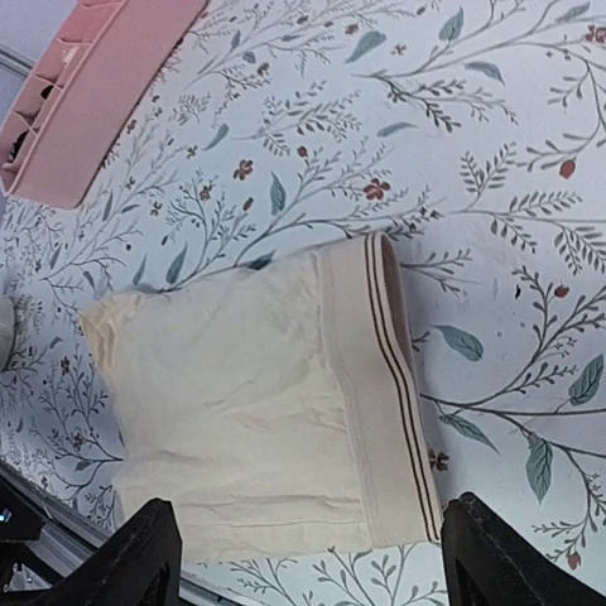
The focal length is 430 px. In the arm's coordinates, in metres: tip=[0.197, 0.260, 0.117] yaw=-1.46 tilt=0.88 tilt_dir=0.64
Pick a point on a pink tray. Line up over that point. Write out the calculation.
Pink tray: at (77, 100)
Spot straight below the gripper: (425, 472)
Gap right in the image: about -0.274 m
Gap up in the image: about 0.312 m
Image right, in the arm's axes = (cos(yaw), sin(yaw)) = (cos(-1.46), sin(-1.46)) = (0.111, -0.994)
Image up, in the arm's axes = (-sin(yaw), cos(yaw)) = (0.994, 0.111)
Move = gap right * image right + gap up * image up = -0.274 * (0.111, -0.994) + 0.312 * (0.994, 0.111) = (0.280, 0.307) m
New position = tip + move = (0.197, 0.260) + (0.280, 0.307) = (0.477, 0.567) m
Distance to move = sqrt(0.280^2 + 0.307^2) = 0.416 m
Lined up before moving (within 0.02 m)? 0.416 >= 0.02, so no
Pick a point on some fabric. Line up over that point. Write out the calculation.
Fabric: at (261, 385)
Spot straight below the gripper: (425, 472)
Gap right in the image: about -0.089 m
Gap up in the image: about 0.045 m
Image right, in the arm's axes = (cos(yaw), sin(yaw)) = (cos(-1.46), sin(-1.46)) = (0.111, -0.994)
Image up, in the arm's axes = (-sin(yaw), cos(yaw)) = (0.994, 0.111)
Move = gap right * image right + gap up * image up = -0.089 * (0.111, -0.994) + 0.045 * (0.994, 0.111) = (0.035, 0.093) m
New position = tip + move = (0.197, 0.260) + (0.035, 0.093) = (0.232, 0.353) m
Distance to move = sqrt(0.035^2 + 0.093^2) = 0.099 m
Lined up before moving (within 0.02 m)? 0.099 >= 0.02, so no
